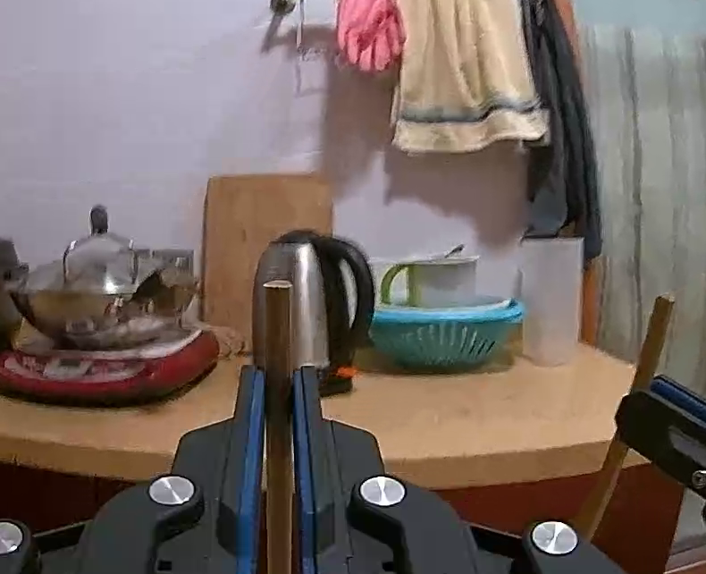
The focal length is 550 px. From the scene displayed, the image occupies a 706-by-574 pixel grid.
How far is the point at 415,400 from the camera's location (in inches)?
29.32

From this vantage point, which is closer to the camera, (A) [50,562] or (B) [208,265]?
(A) [50,562]

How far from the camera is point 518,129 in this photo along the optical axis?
0.981 meters

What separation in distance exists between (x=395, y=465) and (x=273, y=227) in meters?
0.639

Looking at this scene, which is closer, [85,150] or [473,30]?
[473,30]

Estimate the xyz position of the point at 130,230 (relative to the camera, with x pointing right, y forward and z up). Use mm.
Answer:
(-473, 1107, 119)

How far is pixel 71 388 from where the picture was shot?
0.660 meters

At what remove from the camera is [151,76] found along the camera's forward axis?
108.2 centimetres

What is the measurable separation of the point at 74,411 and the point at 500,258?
85.4 centimetres

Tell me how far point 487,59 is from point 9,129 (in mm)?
1086

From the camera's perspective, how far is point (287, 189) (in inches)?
42.65

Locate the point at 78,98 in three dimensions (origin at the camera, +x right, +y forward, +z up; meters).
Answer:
(-0.615, 1.081, 0.424)

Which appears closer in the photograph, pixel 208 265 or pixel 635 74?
pixel 208 265

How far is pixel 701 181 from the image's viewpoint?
1.379 m

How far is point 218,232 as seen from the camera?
107.8cm

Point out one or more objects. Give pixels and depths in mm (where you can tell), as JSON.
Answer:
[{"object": "kitchen counter", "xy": [458, 413], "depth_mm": 687}, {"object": "wooden chopstick", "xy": [276, 529]}]

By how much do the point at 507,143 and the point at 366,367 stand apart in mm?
550

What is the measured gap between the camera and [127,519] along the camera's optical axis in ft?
0.222
